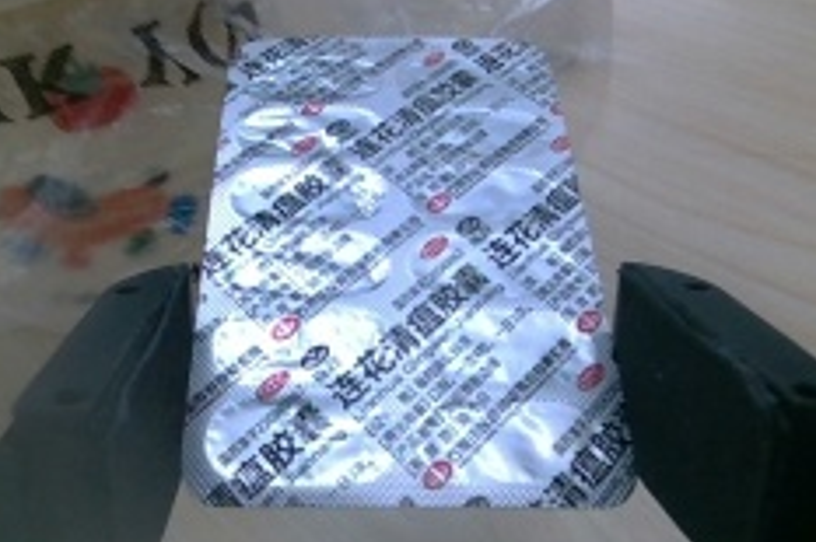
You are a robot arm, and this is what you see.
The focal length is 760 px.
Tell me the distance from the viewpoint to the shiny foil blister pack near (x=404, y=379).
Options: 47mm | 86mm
86mm
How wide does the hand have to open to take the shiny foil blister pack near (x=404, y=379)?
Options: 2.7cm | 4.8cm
4.8cm
